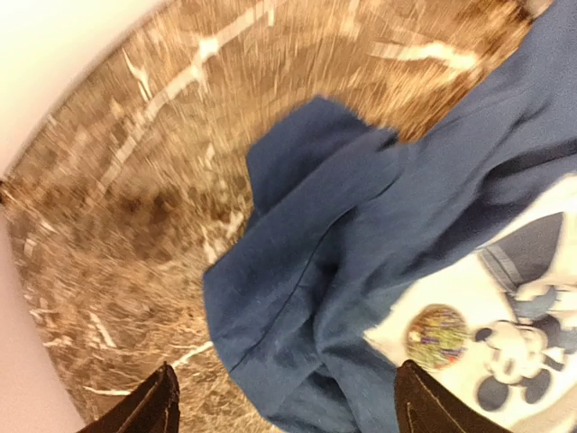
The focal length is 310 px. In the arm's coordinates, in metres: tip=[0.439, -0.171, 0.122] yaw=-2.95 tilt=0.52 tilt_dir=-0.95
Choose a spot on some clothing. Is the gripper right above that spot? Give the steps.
Clothing: at (361, 216)
Spot straight below the gripper: (320, 318)
Offset right in the picture ≈ 0.024 m
Offset up in the picture ≈ 0.057 m
Picture right, in the arm's axes = (cos(yaw), sin(yaw)) = (cos(-2.95), sin(-2.95)) = (-0.982, -0.190)
Picture up, in the arm's axes = (-sin(yaw), cos(yaw)) = (0.190, -0.982)
Move = offset right * picture right + offset up * picture up = 0.024 * (-0.982, -0.190) + 0.057 * (0.190, -0.982) = (-0.013, -0.061) m
Goal = tip + move = (0.439, -0.171) + (-0.013, -0.061) = (0.426, -0.232) m
Length of the move = sqrt((-0.013)^2 + (-0.061)^2) = 0.062 m
Lined up (within 0.02 m)? 0.062 >= 0.02, so no
